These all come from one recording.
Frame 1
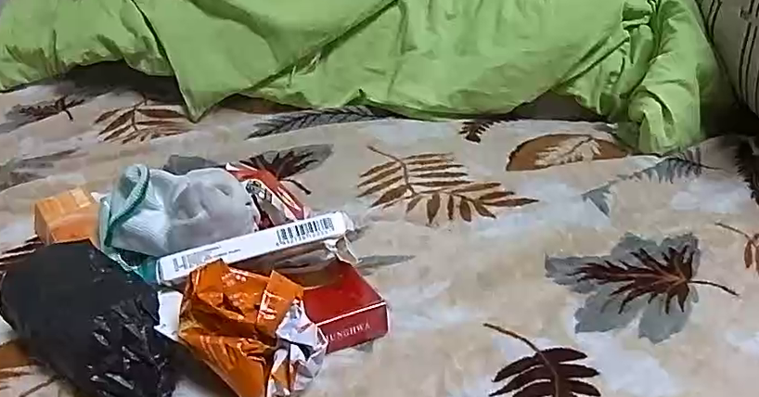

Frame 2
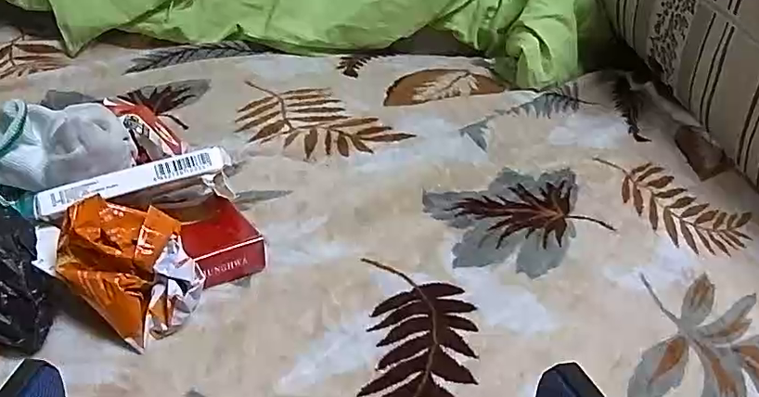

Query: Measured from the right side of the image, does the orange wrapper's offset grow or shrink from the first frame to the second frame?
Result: grow
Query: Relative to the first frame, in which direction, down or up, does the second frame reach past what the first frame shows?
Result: down
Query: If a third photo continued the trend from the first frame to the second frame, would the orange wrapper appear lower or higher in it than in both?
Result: higher
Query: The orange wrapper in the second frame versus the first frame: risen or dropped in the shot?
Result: risen
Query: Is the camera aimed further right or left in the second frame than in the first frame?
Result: right
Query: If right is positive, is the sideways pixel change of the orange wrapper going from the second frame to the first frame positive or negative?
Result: positive
